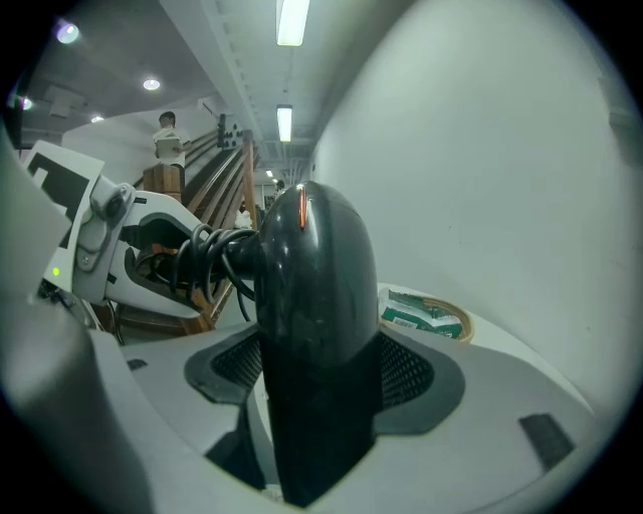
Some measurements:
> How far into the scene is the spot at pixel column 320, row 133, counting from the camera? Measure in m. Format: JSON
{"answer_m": 2.31}
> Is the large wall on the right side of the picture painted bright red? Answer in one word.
No
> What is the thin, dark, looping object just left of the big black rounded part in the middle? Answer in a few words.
a coiled black cable
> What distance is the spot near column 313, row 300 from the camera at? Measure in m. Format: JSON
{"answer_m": 0.08}
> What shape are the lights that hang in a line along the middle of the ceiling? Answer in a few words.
long rectangles
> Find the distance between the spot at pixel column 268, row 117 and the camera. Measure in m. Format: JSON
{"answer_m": 2.10}
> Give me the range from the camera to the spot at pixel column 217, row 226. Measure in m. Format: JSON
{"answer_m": 1.33}
